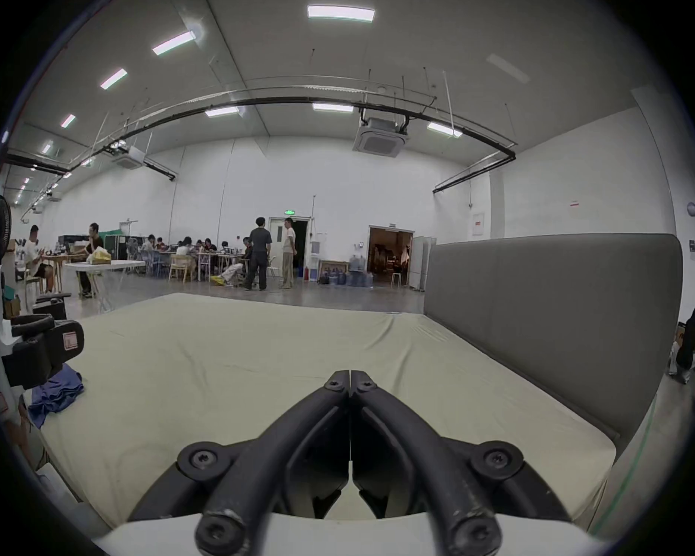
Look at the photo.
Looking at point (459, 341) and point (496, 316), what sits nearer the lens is point (496, 316).
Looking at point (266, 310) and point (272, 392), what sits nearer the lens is point (272, 392).
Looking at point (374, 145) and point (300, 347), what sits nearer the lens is point (300, 347).
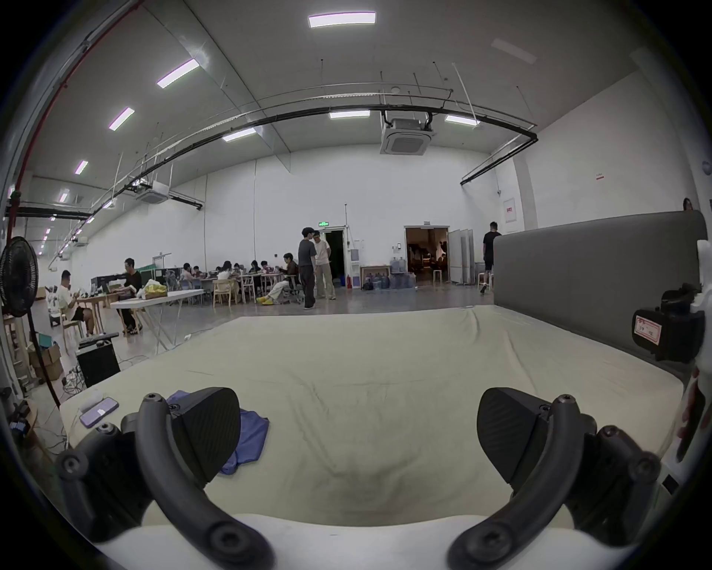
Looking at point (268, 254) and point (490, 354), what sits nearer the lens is point (490, 354).
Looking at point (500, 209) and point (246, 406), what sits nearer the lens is point (246, 406).
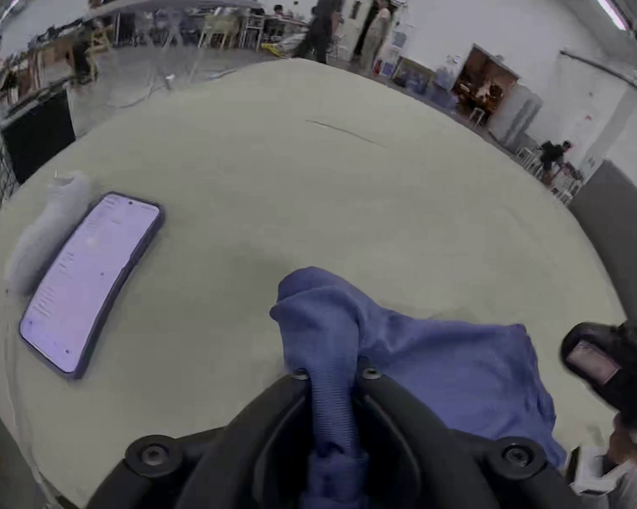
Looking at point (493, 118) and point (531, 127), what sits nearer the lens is point (531, 127).
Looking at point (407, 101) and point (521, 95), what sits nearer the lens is point (407, 101).
